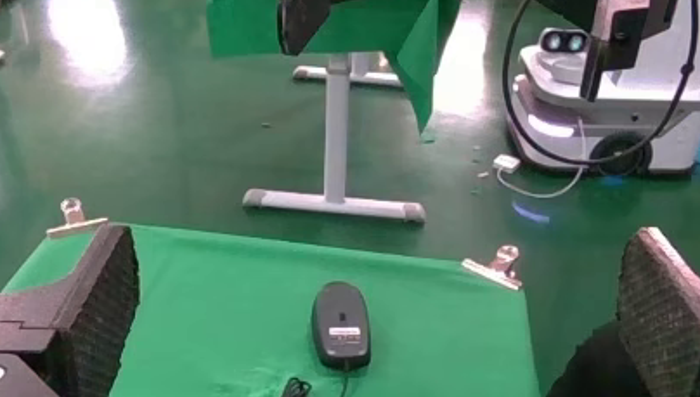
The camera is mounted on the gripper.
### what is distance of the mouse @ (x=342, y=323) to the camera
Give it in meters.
0.85 m

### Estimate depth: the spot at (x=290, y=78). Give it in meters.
3.17 m

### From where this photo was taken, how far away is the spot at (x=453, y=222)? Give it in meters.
2.26 m

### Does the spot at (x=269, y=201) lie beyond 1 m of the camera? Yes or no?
yes

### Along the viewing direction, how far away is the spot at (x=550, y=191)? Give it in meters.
2.45 m

